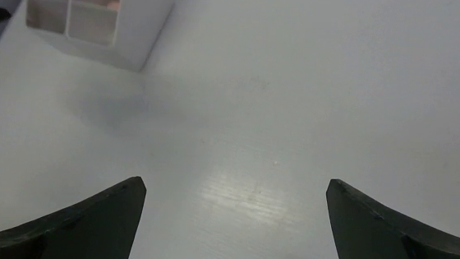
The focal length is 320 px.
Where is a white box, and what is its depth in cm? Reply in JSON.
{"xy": [77, 24], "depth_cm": 47.9}
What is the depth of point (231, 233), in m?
0.397
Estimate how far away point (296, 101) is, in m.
0.428
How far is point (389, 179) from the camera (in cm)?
37.0
